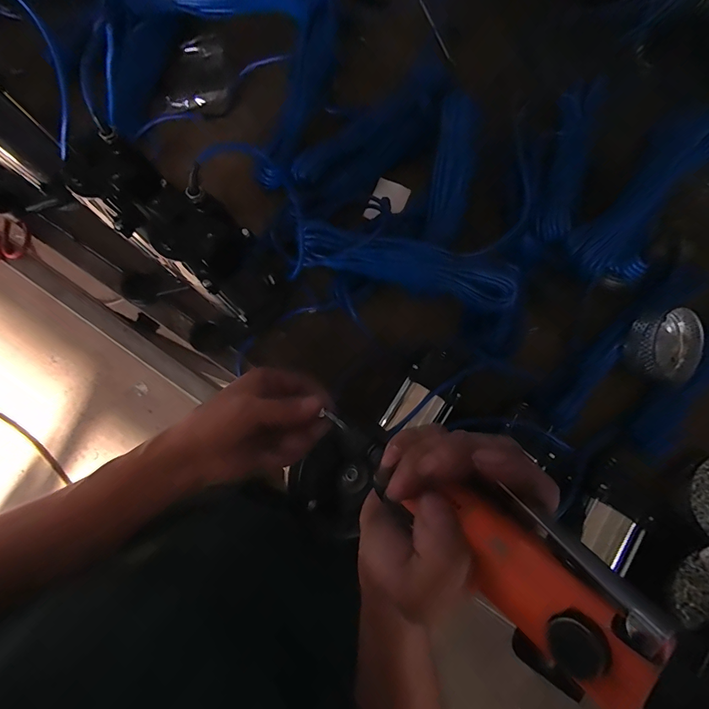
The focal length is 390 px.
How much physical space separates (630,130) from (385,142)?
45.0 cm

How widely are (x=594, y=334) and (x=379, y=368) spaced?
35.3 cm

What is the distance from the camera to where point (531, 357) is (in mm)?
637

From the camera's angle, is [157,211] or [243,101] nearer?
[157,211]

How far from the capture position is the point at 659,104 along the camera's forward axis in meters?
0.73

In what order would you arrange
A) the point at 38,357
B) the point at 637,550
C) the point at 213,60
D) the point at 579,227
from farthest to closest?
the point at 38,357 > the point at 213,60 > the point at 579,227 > the point at 637,550

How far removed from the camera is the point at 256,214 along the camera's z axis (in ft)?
2.36

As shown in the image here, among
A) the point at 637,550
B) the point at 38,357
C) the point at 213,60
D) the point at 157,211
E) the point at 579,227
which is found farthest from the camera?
the point at 38,357

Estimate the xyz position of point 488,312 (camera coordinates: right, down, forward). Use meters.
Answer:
(0.212, -0.067, 0.609)

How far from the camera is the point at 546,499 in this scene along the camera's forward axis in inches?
6.99

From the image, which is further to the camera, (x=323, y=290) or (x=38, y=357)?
(x=38, y=357)

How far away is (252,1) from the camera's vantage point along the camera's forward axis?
0.73m

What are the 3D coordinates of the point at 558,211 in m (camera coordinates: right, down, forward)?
(0.329, -0.232, 0.624)

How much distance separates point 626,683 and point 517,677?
5.022 feet

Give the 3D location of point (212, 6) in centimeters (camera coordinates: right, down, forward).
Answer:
(-26.5, -65.3, 72.7)

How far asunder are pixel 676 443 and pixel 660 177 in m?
0.41

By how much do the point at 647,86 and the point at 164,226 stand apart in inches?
35.94

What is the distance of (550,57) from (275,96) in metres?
0.58

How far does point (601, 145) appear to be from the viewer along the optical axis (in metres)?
0.69

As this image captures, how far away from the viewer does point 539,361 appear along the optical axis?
2.091 ft

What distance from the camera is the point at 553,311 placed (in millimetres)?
652

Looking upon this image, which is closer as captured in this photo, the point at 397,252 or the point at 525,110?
the point at 397,252

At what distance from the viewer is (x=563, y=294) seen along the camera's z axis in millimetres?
600
